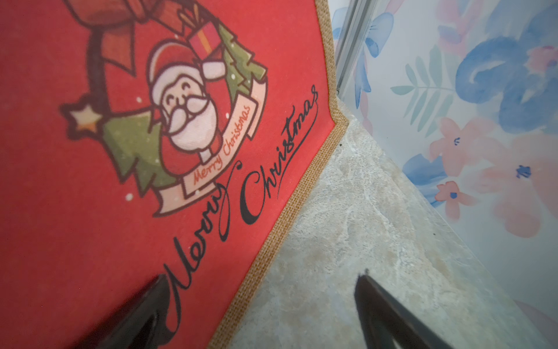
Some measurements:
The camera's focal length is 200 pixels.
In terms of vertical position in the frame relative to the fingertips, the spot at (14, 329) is further down.
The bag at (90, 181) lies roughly 8.4 centimetres from the fingertips.
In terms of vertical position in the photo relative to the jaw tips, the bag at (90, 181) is further up.
